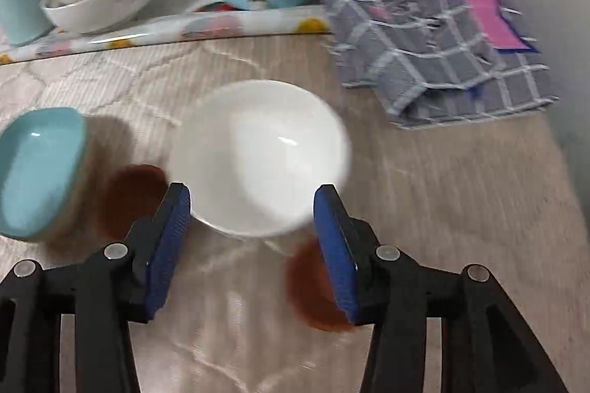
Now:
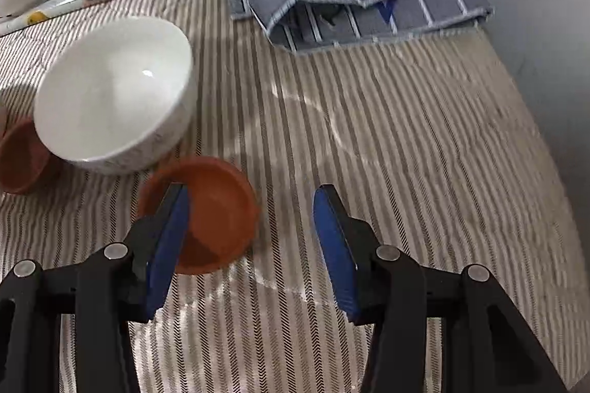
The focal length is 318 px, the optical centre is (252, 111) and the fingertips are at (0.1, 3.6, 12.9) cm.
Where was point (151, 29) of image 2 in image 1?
[289, 95]
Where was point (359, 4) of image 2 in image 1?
[460, 88]
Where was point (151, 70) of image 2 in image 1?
[290, 138]
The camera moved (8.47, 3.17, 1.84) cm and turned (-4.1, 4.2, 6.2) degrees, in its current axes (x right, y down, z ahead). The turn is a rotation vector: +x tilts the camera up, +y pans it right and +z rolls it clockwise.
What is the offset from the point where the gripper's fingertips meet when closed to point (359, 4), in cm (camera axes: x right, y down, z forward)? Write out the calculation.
In image 1: (460, 88)
Lens distortion: too large to triangulate
Depth ≈ 26.1 cm
Right of the camera ≈ 9.6 cm
Down from the camera ≈ -9.5 cm
From the fingertips = (right, down, depth) - fingertips = (9.6, -9.5, 26.1) - (0.1, 3.6, 12.9) = (9.5, -13.1, 13.2) cm
If I closed now, would that point be between the fingertips? no
